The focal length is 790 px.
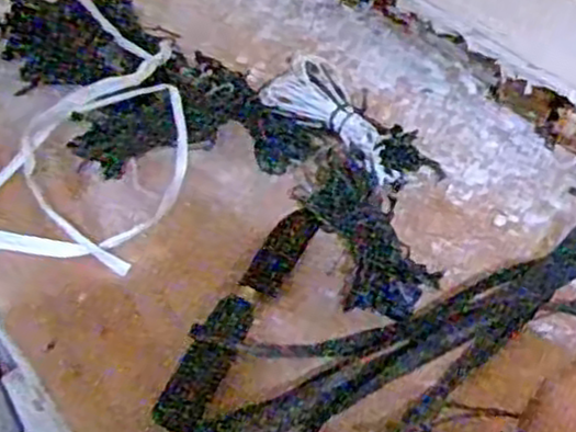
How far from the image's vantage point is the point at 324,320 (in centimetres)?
52.2

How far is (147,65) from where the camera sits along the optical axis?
0.65m

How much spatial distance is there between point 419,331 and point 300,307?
8.1 centimetres

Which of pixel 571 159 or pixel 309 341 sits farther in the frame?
pixel 571 159

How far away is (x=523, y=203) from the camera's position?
0.62 metres

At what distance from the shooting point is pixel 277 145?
0.65 meters

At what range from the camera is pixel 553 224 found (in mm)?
603

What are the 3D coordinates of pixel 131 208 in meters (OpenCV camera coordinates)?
(-0.121, -0.006, 0.626)

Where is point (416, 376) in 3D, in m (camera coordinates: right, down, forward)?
(0.081, 0.102, 0.500)

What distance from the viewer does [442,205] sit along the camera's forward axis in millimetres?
613

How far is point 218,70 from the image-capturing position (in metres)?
0.68

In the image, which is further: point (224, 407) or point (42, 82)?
point (42, 82)

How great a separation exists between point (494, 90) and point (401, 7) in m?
0.13

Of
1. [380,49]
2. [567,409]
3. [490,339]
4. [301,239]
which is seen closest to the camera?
[567,409]

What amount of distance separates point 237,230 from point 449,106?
0.770ft

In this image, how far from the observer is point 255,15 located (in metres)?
0.79

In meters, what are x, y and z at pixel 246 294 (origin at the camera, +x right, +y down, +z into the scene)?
(-0.028, 0.053, 0.542)

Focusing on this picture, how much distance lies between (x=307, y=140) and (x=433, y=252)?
146 mm

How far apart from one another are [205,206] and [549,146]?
11.54 inches

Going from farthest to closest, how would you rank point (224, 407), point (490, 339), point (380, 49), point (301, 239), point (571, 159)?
point (380, 49)
point (571, 159)
point (301, 239)
point (490, 339)
point (224, 407)

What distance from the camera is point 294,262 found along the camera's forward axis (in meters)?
0.57

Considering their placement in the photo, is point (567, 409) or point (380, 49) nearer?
point (567, 409)
